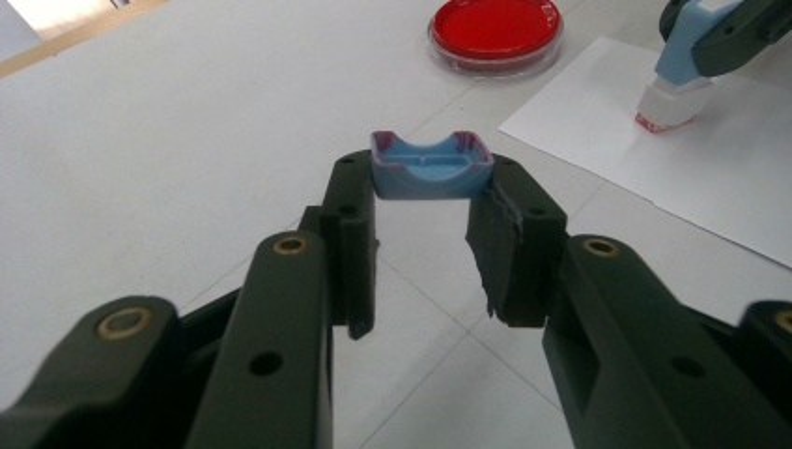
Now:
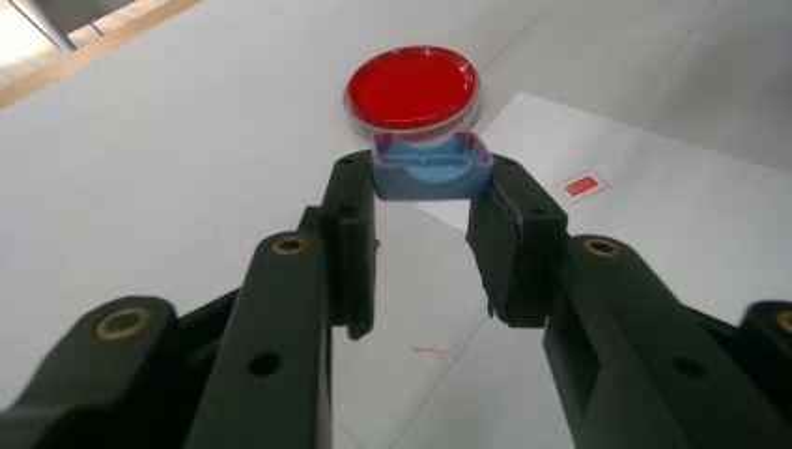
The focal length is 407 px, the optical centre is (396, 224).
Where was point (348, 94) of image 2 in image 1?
[433, 25]
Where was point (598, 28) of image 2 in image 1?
out of view
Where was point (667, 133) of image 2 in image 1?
[754, 78]
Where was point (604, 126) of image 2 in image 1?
hidden
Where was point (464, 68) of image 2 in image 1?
[548, 8]
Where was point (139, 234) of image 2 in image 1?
[231, 138]
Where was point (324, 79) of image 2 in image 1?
[403, 16]
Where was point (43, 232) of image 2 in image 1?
[143, 133]
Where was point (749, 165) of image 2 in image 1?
out of view
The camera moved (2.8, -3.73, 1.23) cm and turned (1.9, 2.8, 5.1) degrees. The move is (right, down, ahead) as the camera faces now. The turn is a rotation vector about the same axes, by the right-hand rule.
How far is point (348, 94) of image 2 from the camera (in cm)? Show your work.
Same point in image 1: (433, 25)
Lens distortion: small
Without the rotation = (433, 25) rotated by (-1.9, -2.8, -5.1) degrees = (396, 40)
Parallax in y = 40 - 94 = -54 px
Pixels from centre = 40 - 224 = -184 px
Depth = (focal length * move down - pixels from centre * move ahead) / parallax = (407 * (-3.73) - (-184) * 1.23) / (-54) = (-1518.11 - (-226.32)) / (-54) = -1291.79 / (-54) = 23.9 cm
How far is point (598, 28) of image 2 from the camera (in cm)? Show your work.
Same point in image 1: out of view, so can't triangulate
Depth ~ 27.0 cm
